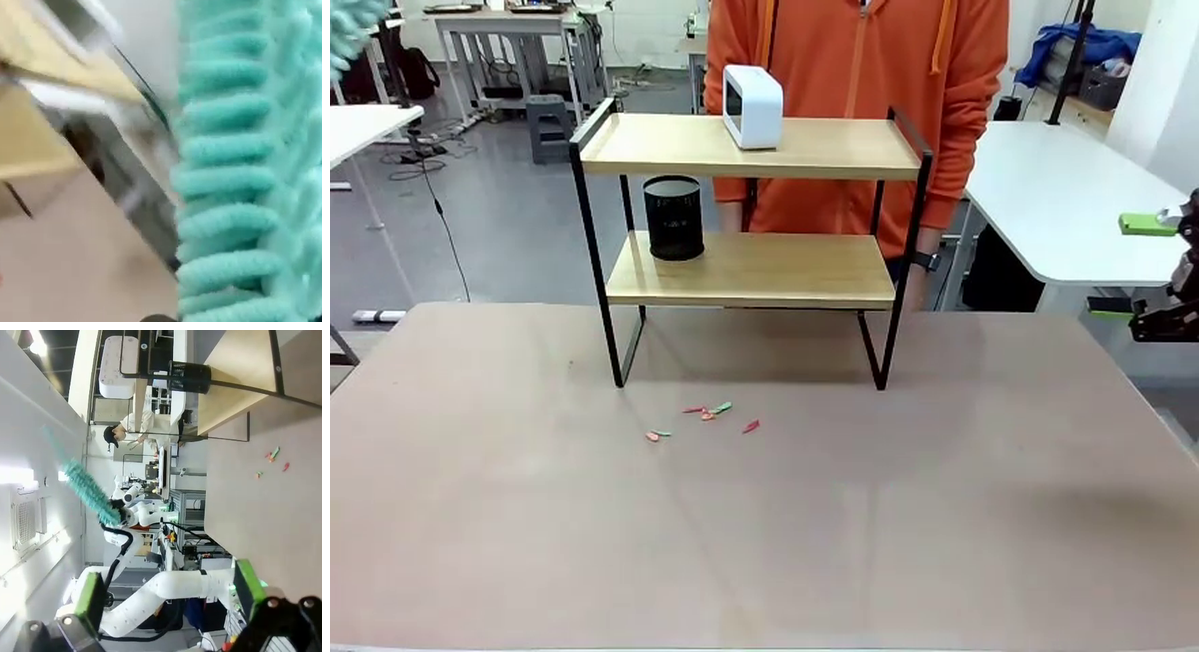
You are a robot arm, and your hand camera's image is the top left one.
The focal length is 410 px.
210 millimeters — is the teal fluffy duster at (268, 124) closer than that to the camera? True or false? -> true
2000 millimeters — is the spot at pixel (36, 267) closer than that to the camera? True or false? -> true
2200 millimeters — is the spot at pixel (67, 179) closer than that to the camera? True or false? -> true
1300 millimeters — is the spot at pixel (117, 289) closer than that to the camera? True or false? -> true
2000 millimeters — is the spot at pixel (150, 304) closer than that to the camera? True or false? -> true
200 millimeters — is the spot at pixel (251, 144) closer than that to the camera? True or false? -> true
